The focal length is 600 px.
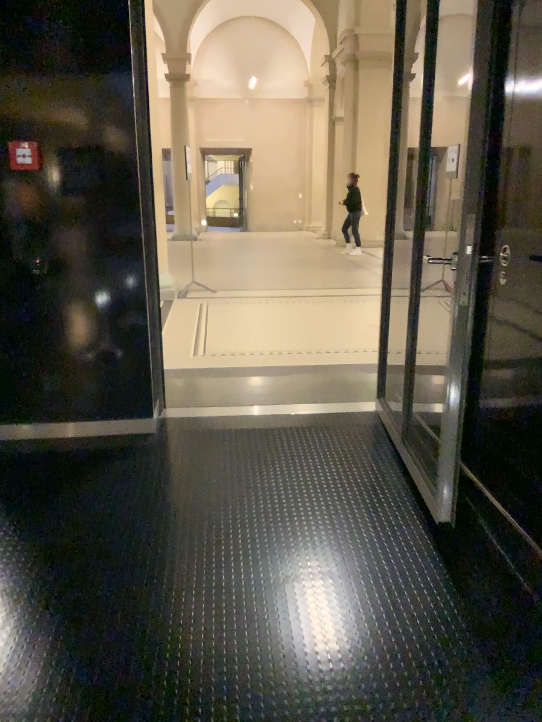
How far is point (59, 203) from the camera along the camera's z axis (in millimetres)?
2982

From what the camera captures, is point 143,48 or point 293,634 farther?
point 143,48

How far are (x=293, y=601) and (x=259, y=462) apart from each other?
1.02 meters

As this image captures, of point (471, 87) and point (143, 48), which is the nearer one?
point (471, 87)

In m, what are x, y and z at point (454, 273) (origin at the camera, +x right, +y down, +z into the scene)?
(0.66, -0.28, 2.16)

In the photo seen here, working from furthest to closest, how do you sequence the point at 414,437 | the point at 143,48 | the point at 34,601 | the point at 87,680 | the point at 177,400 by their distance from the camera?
the point at 177,400
the point at 143,48
the point at 414,437
the point at 34,601
the point at 87,680

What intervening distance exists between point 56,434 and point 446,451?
80.1 inches

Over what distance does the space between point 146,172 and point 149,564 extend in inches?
81.3

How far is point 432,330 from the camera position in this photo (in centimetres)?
282

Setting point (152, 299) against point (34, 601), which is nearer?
point (34, 601)

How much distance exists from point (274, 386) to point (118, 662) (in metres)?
2.49

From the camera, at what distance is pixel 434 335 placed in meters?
2.82

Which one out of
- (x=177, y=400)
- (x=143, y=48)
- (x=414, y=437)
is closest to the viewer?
(x=414, y=437)

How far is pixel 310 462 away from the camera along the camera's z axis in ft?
10.1

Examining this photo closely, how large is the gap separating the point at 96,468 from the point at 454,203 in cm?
207

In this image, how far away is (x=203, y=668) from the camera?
1820 millimetres

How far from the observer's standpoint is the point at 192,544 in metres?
2.41

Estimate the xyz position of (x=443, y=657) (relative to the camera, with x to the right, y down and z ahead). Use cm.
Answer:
(54, 94, 187)

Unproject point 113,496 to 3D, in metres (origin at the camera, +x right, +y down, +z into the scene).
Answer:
(-0.71, 0.65, 2.75)

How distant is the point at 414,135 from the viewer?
2621mm

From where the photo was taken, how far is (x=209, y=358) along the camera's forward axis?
4703 millimetres

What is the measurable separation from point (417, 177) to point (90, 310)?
1740 mm

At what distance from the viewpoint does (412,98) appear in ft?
8.52
